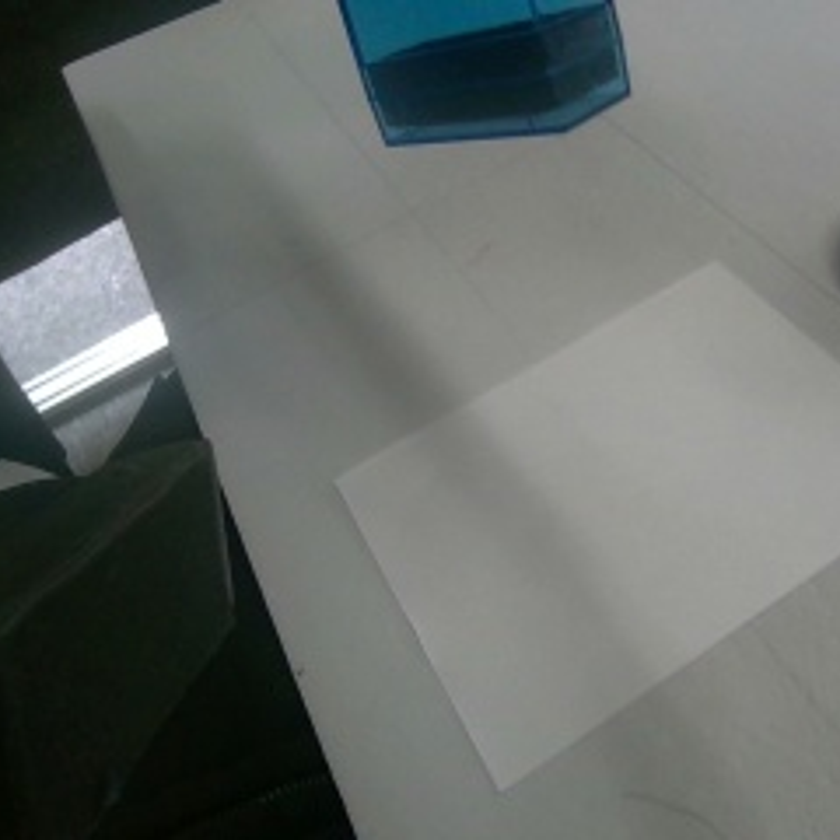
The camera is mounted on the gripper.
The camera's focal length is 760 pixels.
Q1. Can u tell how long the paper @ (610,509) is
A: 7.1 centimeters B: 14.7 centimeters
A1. B

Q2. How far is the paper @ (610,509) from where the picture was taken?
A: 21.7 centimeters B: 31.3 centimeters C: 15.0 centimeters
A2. A

